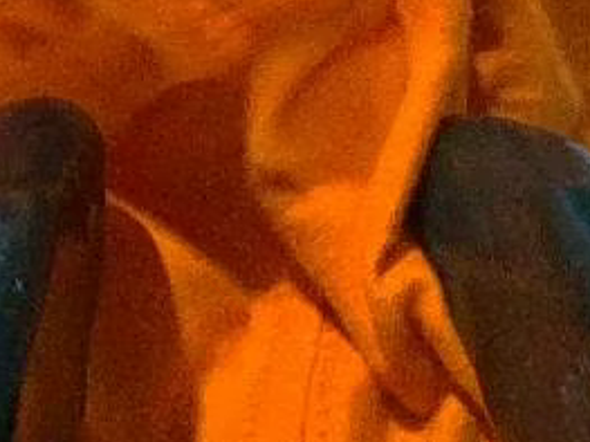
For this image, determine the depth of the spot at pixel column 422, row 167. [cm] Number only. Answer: 9.7
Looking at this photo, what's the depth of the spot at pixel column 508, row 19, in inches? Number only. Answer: 4.3
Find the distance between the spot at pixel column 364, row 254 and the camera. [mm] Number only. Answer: 95
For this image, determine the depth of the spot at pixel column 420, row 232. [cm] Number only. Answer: 9.8
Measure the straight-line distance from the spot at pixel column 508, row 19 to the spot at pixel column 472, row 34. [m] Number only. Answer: 0.005
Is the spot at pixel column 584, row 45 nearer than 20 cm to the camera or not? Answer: Yep.
